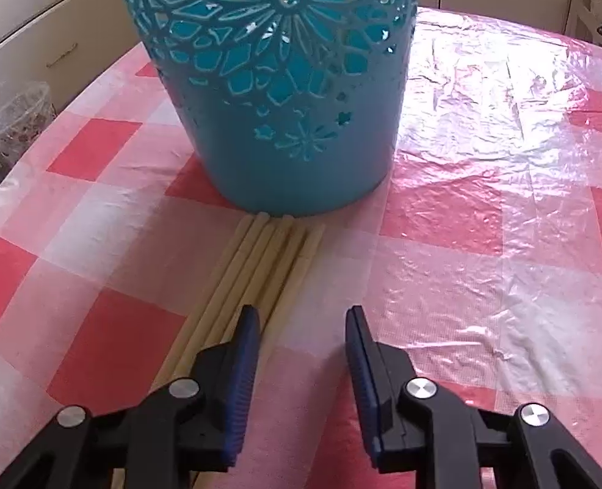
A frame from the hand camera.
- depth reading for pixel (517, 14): 796mm
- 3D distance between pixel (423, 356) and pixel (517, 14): 1128mm
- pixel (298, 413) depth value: 115mm
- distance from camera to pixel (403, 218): 158mm
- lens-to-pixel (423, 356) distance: 121mm
